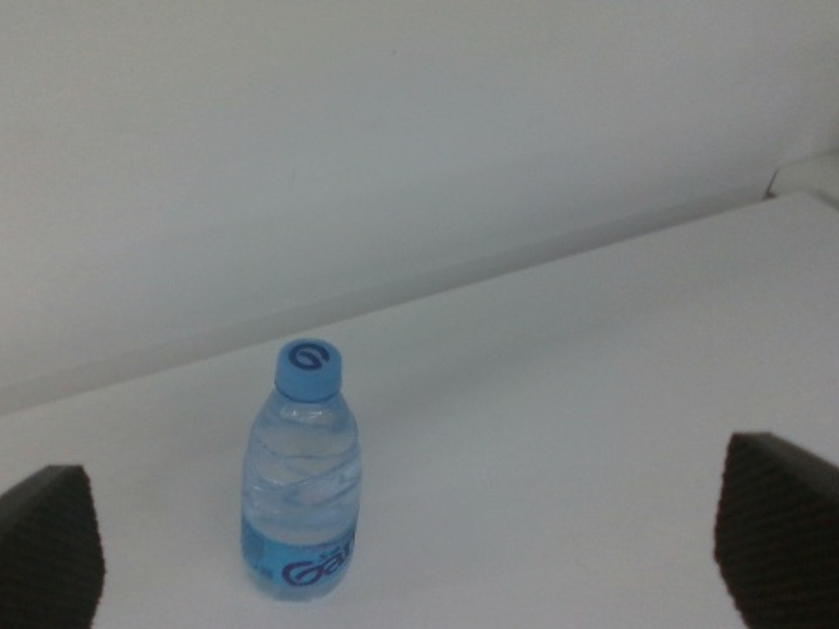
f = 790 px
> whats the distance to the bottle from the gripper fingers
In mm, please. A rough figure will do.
287 millimetres
